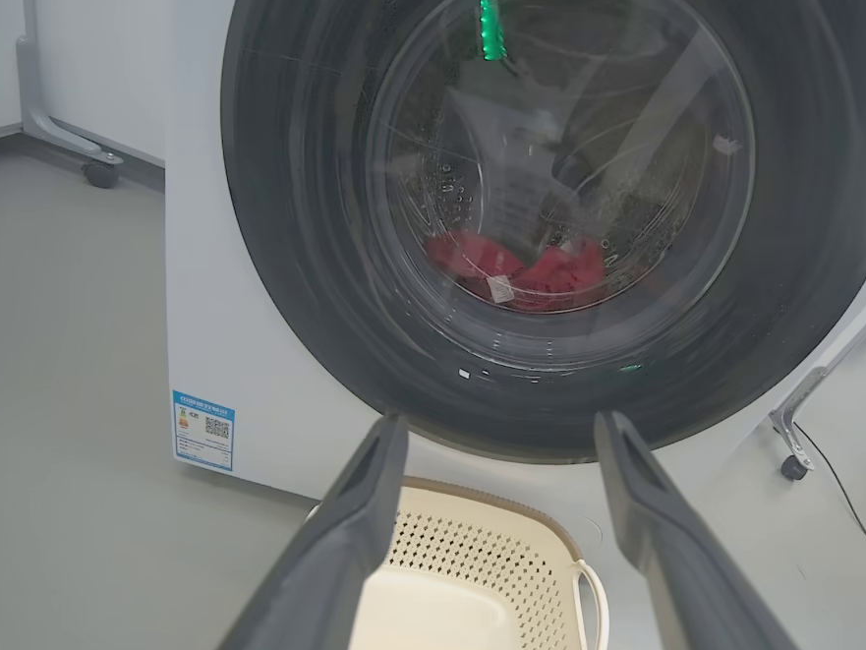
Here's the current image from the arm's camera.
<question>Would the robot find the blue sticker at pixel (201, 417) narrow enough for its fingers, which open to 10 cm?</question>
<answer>Yes</answer>
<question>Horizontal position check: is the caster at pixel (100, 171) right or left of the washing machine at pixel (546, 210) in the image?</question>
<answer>Left</answer>
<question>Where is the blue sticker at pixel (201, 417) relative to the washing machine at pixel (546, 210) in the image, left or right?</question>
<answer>Left</answer>
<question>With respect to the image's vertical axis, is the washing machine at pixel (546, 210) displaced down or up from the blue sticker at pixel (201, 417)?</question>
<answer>Up</answer>
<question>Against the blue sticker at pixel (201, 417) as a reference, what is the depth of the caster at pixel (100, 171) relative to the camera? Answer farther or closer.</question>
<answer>Farther</answer>
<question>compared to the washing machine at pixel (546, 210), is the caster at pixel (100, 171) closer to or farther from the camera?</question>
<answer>Farther</answer>
